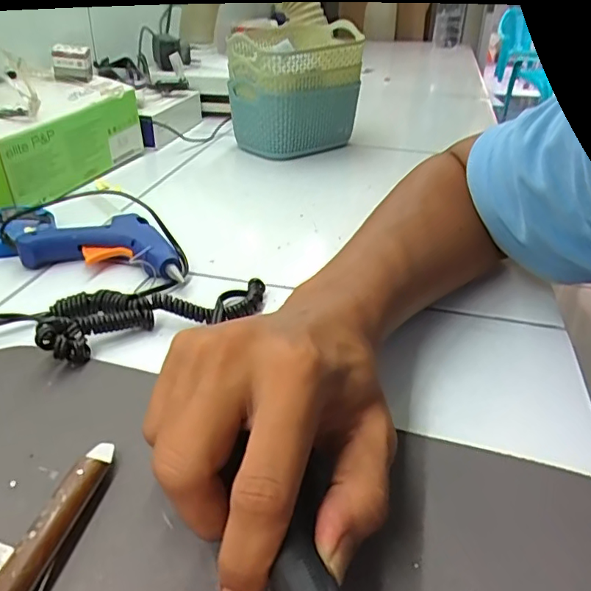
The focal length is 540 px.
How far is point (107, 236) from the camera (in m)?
0.430
